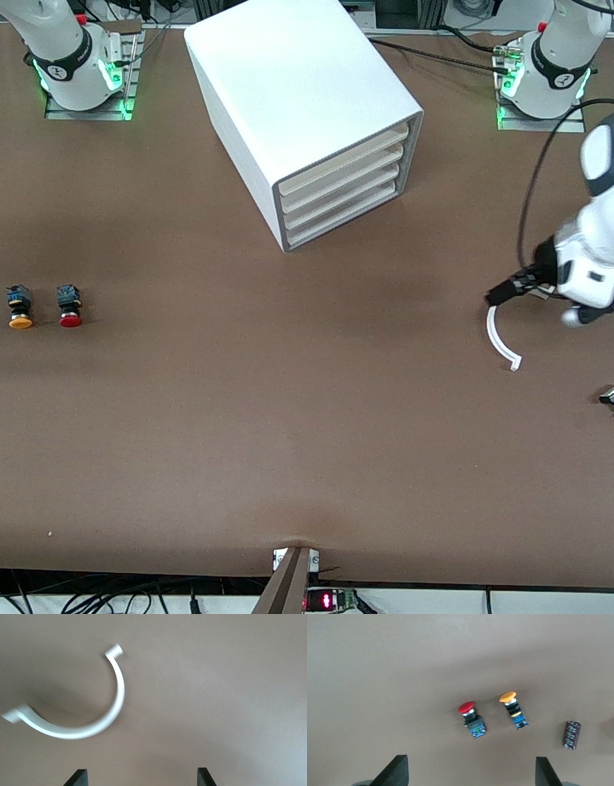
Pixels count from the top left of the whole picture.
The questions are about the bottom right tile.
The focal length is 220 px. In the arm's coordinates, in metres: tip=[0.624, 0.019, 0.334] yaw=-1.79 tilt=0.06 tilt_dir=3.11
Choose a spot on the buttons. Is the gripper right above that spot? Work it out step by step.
Buttons: pixel (477, 727)
Where the gripper would land: (480, 683)
Gap right in the image ≈ -0.008 m
Gap up in the image ≈ -0.096 m
Image right, in the arm's axes = (cos(yaw), sin(yaw)) = (cos(-1.79), sin(-1.79)) = (-0.217, -0.976)
Image up, in the arm's axes = (-sin(yaw), cos(yaw)) = (0.976, -0.217)
Move = gap right × image right + gap up × image up = -0.008 × (-0.217, -0.976) + (-0.096) × (0.976, -0.217) = (-0.092, 0.029) m
Goal = tip + move = (0.624, 0.019) + (-0.092, 0.029) = (0.532, 0.048) m
Length of the move = √((-0.092)² + 0.029²) = 0.096 m
Lined up (within 0.02 m)? 0.096 ≥ 0.02, so no
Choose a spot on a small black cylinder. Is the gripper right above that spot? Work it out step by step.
Small black cylinder: pixel (573, 734)
Where the gripper would land: (480, 683)
Gap right in the image ≈ 0.210 m
Gap up in the image ≈ -0.119 m
Image right, in the arm's axes = (cos(yaw), sin(yaw)) = (cos(-1.79), sin(-1.79)) = (-0.217, -0.976)
Image up, in the arm's axes = (-sin(yaw), cos(yaw)) = (0.976, -0.217)
Move = gap right × image right + gap up × image up = 0.210 × (-0.217, -0.976) + (-0.119) × (0.976, -0.217) = (-0.162, -0.179) m
Goal = tip + move = (0.624, 0.019) + (-0.162, -0.179) = (0.462, -0.160) m
Length of the move = √((-0.162)² + (-0.179)²) = 0.241 m
Lined up (within 0.02 m)? 0.241 ≥ 0.02, so no
